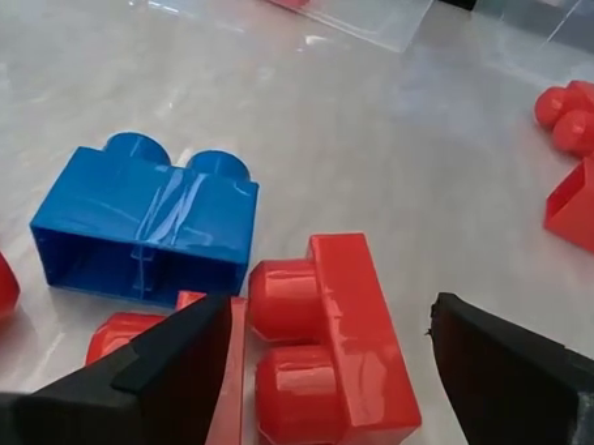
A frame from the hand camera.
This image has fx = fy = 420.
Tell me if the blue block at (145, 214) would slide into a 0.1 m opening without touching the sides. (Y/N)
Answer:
Y
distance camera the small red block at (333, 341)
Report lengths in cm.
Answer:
roughly 11.2 cm
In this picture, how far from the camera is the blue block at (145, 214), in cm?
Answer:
roughly 12.7 cm
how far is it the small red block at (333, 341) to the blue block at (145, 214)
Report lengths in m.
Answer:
roughly 0.066 m
